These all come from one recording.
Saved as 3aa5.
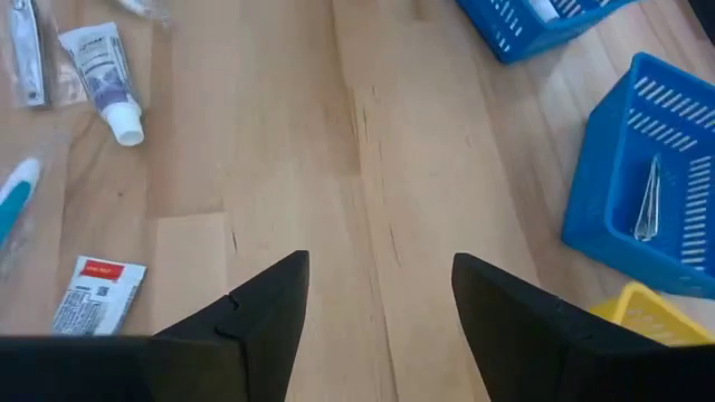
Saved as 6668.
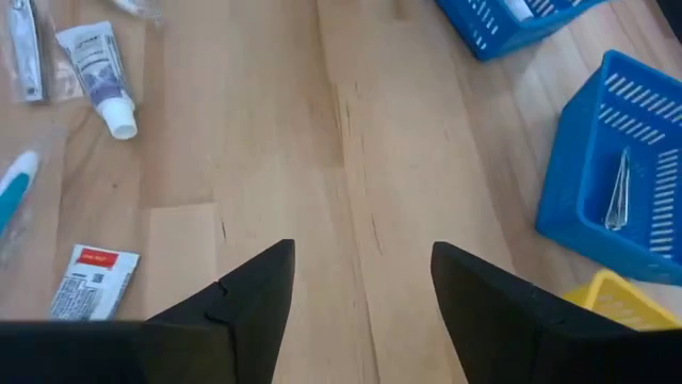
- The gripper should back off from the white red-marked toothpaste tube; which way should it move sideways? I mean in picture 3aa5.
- Right.
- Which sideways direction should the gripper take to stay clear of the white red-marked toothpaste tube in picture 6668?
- Right.
